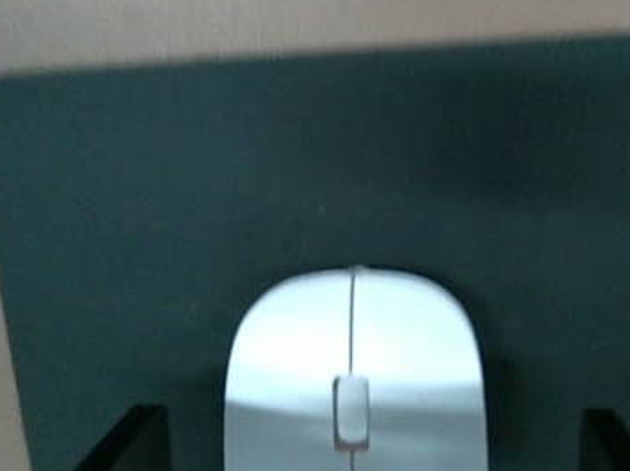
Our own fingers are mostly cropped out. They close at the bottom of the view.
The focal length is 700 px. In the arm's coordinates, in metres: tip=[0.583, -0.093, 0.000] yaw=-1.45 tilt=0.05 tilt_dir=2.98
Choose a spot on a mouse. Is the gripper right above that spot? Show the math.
Mouse: at (354, 388)
Going straight down, the gripper lands at: (375, 449)
Error right in the image ≈ -0.002 m
Error up in the image ≈ 0.022 m
Image right, in the arm's axes = (cos(yaw), sin(yaw)) = (cos(-1.45), sin(-1.45)) = (0.121, -0.993)
Image up, in the arm's axes = (-sin(yaw), cos(yaw)) = (0.993, 0.121)
Move = error right × image right + error up × image up = -0.002 × (0.121, -0.993) + 0.022 × (0.993, 0.121) = (0.022, 0.005) m
New position = tip + move = (0.583, -0.093) + (0.022, 0.005) = (0.605, -0.088) m
Length of the move = √(0.022² + 0.005²) = 0.023 m
Lined up (within 0.02 m)? 0.023 ≥ 0.02, so no
